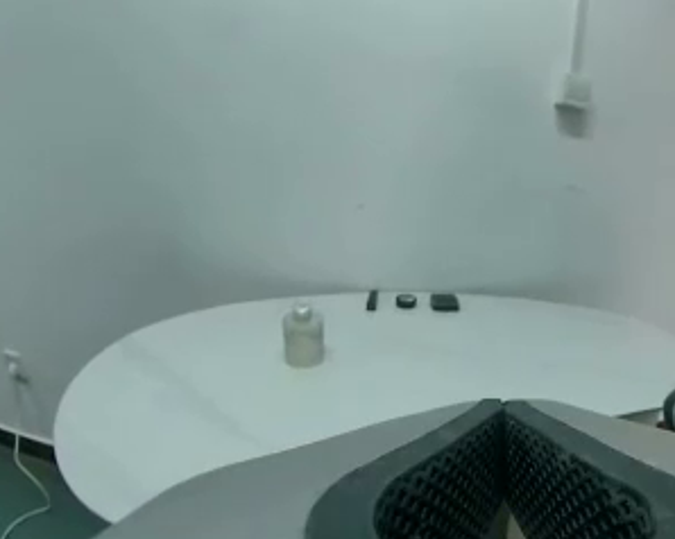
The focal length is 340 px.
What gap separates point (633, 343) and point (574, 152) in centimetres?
53.7

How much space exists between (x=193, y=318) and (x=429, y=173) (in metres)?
0.621

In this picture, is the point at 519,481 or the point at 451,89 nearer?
the point at 519,481

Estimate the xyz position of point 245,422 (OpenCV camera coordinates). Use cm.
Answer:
(-13.2, 20.4, 48.1)

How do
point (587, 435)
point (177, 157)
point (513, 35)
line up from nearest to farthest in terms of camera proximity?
point (587, 435)
point (513, 35)
point (177, 157)

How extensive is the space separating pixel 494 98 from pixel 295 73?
48.7 cm

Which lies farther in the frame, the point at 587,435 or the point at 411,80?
the point at 411,80

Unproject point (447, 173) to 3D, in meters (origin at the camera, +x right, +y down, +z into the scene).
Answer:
(0.259, -0.239, 0.795)

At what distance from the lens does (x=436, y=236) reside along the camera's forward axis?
2.777ft

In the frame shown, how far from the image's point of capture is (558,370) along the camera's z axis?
520 millimetres

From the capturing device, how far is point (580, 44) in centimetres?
63.1

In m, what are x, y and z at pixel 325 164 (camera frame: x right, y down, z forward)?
(-0.037, -0.246, 0.821)

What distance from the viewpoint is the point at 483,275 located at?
0.865 metres

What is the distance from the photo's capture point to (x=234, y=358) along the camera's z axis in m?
0.630

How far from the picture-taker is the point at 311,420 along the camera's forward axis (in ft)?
1.585

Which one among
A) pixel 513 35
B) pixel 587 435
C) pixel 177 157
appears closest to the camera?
pixel 587 435

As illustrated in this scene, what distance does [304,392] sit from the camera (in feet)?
1.766

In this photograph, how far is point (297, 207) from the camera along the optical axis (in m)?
0.859

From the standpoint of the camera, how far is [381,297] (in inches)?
34.03

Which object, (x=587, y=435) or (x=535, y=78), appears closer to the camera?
(x=587, y=435)

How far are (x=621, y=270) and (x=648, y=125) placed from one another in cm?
48.5

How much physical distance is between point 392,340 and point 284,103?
1.920ft

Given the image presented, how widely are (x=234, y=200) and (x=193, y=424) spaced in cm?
53.8
